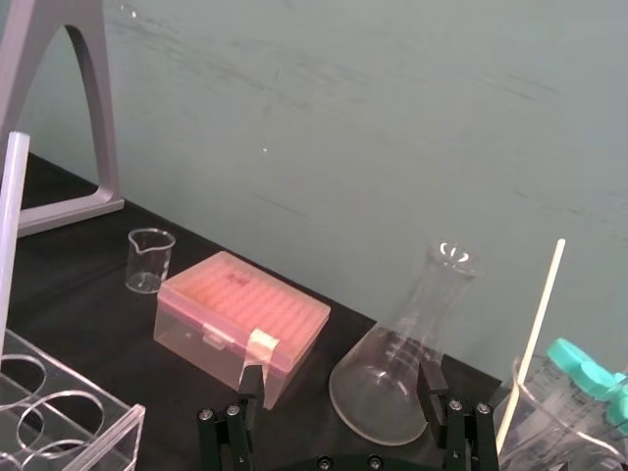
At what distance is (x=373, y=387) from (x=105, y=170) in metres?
0.367

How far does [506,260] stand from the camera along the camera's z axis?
617mm

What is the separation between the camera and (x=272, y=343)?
26.5cm

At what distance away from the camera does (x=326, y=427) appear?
0.286 m

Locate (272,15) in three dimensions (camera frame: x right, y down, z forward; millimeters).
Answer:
(-73, -364, 616)

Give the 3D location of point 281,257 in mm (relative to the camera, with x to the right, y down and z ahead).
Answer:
(-72, 31, 754)

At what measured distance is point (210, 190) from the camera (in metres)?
0.757

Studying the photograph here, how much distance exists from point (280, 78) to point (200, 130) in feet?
0.611

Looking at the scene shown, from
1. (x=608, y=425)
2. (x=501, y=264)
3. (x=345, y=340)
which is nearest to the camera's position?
(x=608, y=425)

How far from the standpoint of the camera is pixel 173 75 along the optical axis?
705 millimetres

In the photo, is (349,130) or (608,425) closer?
(608,425)

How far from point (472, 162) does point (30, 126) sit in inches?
36.42

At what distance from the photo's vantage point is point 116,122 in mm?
779

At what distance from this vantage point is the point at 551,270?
28.5cm

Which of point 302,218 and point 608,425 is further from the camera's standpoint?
point 302,218

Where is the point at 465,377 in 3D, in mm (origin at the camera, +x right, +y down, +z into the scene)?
(151, 139, 393)

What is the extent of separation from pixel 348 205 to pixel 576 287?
15.02 inches

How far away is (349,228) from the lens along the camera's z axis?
0.688 meters

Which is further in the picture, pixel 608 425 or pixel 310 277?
pixel 310 277

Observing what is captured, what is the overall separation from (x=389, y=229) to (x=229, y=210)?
1.028 feet

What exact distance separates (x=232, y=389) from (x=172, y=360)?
0.052m

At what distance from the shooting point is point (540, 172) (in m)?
0.563

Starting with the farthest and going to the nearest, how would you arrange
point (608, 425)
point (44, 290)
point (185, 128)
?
point (185, 128)
point (44, 290)
point (608, 425)
